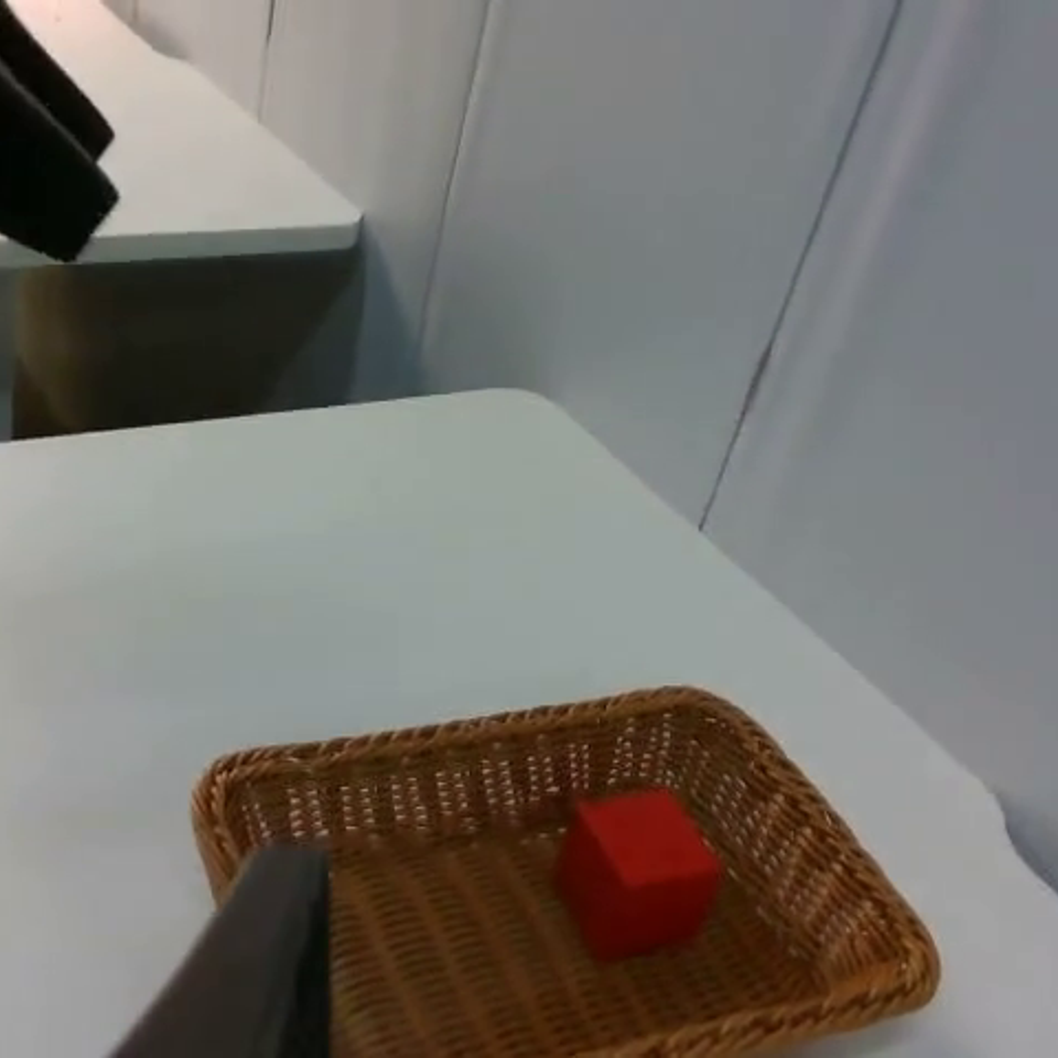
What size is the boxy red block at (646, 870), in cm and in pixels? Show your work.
Actual span ≈ 7.5 cm
Edge pixels: (557, 890), (714, 855)
Span in the image = √((714 − 557)² + (890 − 855)²) = 161 px
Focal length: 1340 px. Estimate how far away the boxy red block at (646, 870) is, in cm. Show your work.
Distance from the camera = focal length × actual span ÷ span in the image = 1340 × 7.5 ÷ 161 = 62.4 cm
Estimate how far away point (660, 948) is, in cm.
61.6
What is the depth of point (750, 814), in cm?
66.6
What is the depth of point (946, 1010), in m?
0.64
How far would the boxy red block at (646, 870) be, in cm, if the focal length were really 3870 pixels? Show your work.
Distance from the camera = focal length × actual span ÷ span in the image = 3870 × 7.5 ÷ 161 = 180.3 cm
